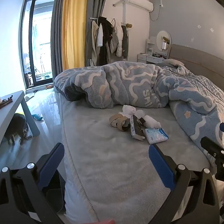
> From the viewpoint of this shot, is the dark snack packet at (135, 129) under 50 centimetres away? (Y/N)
Y
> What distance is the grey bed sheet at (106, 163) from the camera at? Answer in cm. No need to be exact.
23 centimetres
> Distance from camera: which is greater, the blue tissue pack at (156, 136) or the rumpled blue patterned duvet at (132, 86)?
the rumpled blue patterned duvet
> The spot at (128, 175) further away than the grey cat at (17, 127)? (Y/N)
N
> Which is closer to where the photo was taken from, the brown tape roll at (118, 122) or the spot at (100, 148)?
the spot at (100, 148)
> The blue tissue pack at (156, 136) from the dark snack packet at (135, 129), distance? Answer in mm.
79 millimetres
